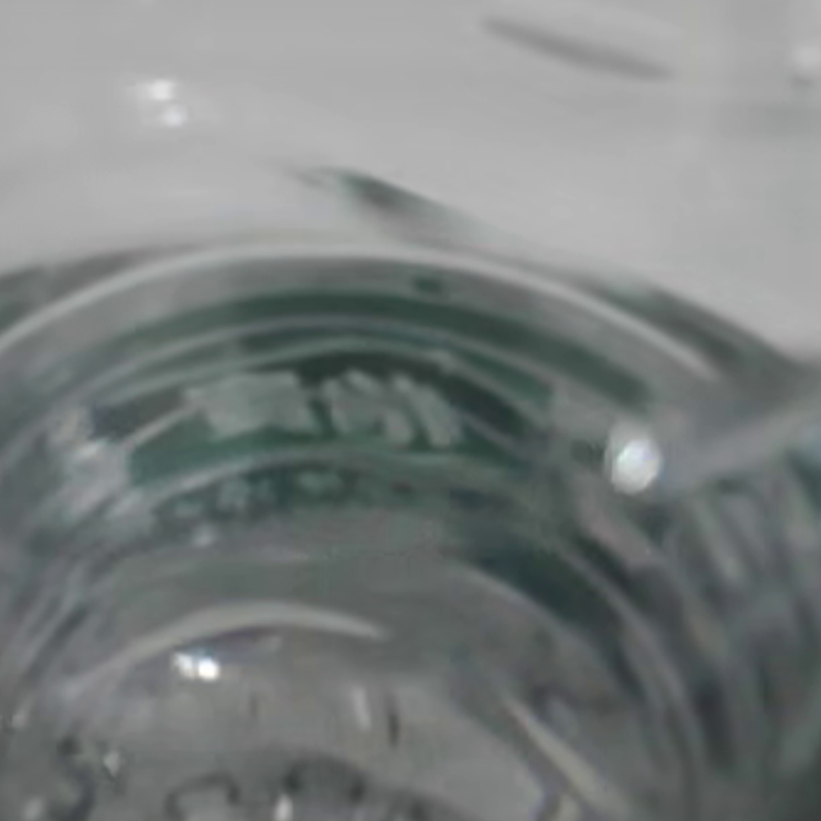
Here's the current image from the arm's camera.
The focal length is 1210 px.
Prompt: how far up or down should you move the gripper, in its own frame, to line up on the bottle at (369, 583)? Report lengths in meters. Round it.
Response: Down: 0.03 meters

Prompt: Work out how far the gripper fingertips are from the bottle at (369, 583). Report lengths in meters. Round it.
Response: Around 0.07 meters

